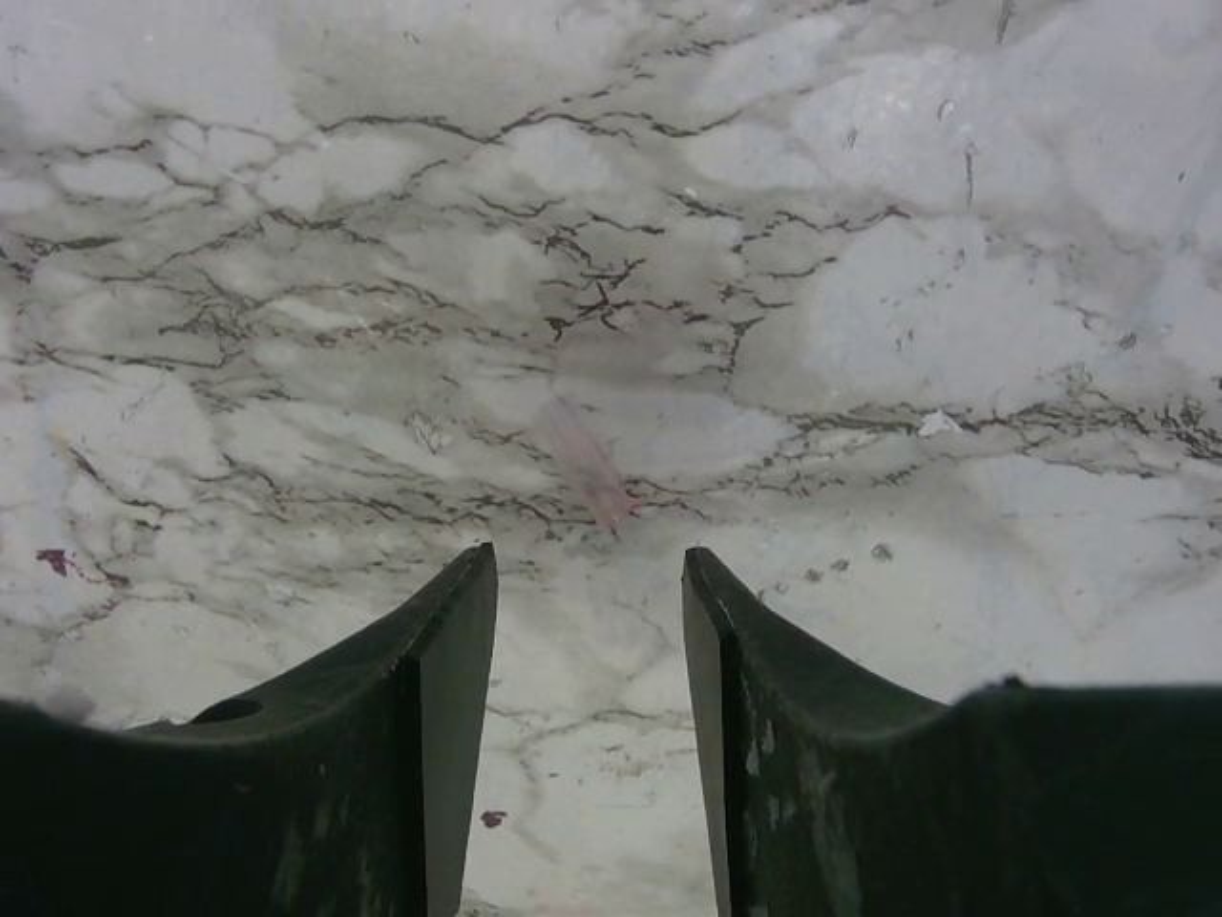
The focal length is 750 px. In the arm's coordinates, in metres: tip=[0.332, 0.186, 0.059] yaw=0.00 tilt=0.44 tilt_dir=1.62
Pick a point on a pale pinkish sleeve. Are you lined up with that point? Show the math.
Pale pinkish sleeve: at (579, 453)
Going straight down, the gripper lands at: (597, 470)
Offset right in the image ≈ -0.005 m
Offset up in the image ≈ 0.005 m
Image right, in the arm's axes = (cos(yaw), sin(yaw)) = (cos(0.00), sin(0.00)) = (1.000, 0.000)
Image up, in the arm's axes = (-sin(yaw), cos(yaw)) = (0.000, 1.000)
Move = offset right × image right + offset up × image up = -0.005 × (1.000, 0.000) + 0.005 × (0.000, 1.000) = (-0.005, 0.005) m
Goal = tip + move = (0.332, 0.186) + (-0.005, 0.005) = (0.327, 0.191) m
Length of the move = √((-0.005)² + 0.005²) = 0.007 m
Lined up (within 0.02 m)? 0.007 < 0.02, so yes
